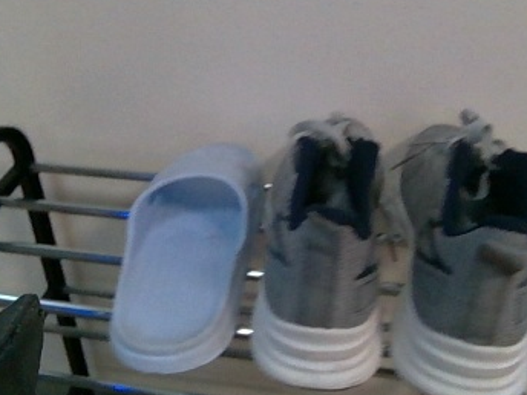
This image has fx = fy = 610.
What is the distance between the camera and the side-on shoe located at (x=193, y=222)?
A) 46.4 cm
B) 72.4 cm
A)
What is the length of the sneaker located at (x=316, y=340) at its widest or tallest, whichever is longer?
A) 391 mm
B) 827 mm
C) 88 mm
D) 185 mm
D)
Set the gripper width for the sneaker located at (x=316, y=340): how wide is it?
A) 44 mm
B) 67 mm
B)
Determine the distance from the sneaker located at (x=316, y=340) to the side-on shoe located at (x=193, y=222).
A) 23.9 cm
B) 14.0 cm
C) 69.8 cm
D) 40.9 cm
B)
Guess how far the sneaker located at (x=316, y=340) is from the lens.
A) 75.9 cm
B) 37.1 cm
B)
